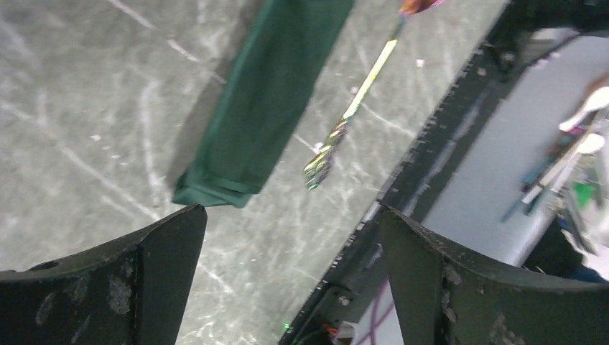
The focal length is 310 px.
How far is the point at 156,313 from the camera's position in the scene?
0.100 m

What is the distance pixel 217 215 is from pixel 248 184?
0.057 metres

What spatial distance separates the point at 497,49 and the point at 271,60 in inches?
14.32

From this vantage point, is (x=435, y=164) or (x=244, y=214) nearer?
(x=244, y=214)

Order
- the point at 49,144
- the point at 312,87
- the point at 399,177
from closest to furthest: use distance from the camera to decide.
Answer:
1. the point at 49,144
2. the point at 312,87
3. the point at 399,177

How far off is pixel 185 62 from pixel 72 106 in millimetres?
94

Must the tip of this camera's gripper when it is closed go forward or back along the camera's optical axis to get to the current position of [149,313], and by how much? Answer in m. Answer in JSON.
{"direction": "back", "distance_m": 0.053}

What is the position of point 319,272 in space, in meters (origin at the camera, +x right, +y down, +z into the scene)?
(0.023, 0.137, 0.435)

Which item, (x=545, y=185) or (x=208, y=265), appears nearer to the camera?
(x=208, y=265)

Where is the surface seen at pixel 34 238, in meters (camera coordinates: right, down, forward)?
(-0.226, 0.054, 0.257)

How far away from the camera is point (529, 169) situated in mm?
630

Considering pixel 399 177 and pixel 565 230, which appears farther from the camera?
pixel 565 230

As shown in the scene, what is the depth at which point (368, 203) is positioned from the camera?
0.436 metres

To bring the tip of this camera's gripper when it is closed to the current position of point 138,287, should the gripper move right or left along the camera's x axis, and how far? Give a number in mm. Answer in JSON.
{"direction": "left", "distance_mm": 42}

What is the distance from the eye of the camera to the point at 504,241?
0.683 meters

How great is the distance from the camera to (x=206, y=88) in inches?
11.17

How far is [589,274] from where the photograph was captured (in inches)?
35.21

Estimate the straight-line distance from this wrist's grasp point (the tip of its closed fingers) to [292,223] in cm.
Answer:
23.8

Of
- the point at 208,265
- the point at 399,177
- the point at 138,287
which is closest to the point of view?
the point at 138,287

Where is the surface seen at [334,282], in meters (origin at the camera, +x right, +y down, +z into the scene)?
(0.045, 0.159, 0.454)

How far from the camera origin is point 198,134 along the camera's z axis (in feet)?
0.964

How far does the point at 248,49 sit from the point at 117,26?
0.102 m

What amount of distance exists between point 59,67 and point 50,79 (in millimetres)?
11

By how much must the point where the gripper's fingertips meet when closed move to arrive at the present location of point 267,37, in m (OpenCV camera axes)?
(-0.026, -0.138, 0.123)

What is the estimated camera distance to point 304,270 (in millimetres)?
420

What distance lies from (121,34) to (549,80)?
2.208 feet

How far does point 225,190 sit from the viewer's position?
0.964 feet
